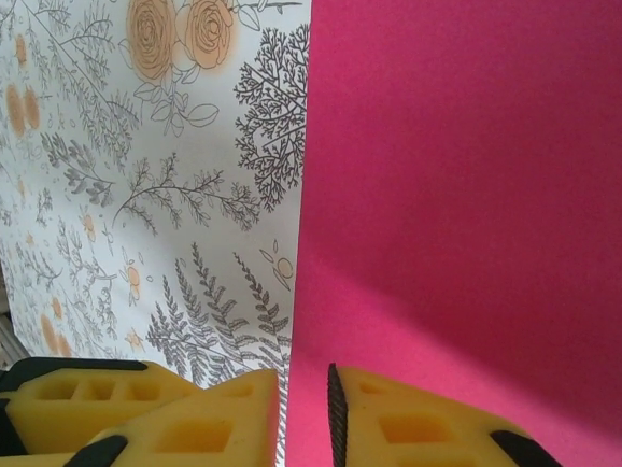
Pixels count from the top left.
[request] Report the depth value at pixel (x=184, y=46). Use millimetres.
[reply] 160 mm
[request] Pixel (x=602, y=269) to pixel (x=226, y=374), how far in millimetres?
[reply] 155 mm
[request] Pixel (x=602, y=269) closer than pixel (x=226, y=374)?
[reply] Yes
